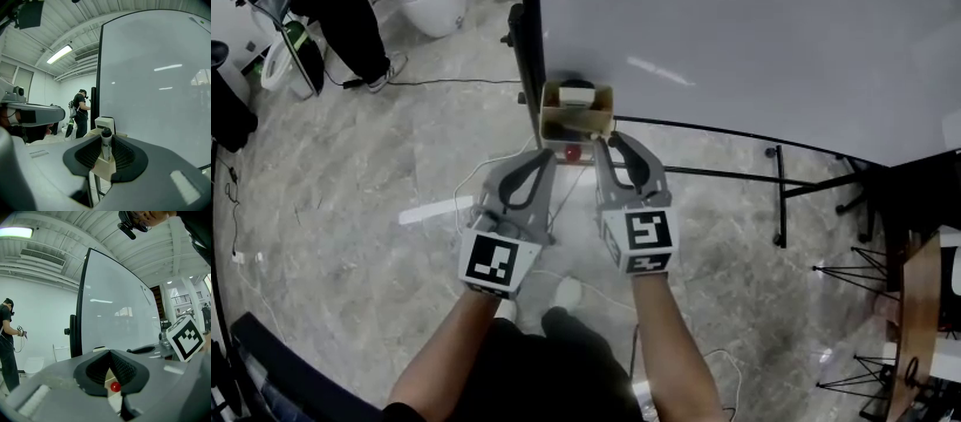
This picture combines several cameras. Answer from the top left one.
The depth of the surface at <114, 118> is 22cm.
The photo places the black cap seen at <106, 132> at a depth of 10cm.
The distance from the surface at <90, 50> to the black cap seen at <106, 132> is 258cm.
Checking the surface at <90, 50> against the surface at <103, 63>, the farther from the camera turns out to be the surface at <90, 50>.
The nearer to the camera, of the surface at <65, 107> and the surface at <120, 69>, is the surface at <120, 69>.
